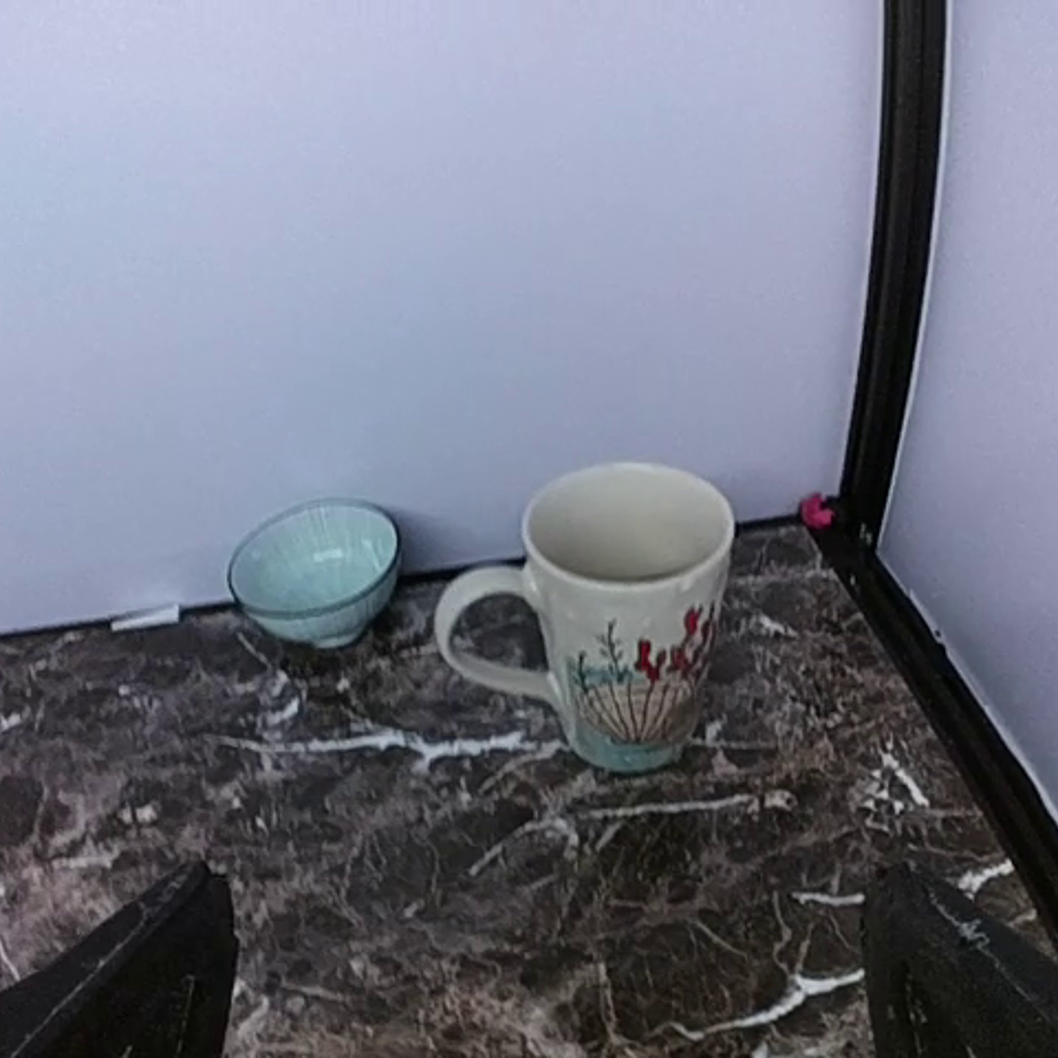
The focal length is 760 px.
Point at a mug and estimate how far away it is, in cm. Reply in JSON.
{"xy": [622, 605], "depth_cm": 29.9}
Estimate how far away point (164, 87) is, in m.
0.339
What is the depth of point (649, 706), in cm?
34.0
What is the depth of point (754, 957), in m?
0.291
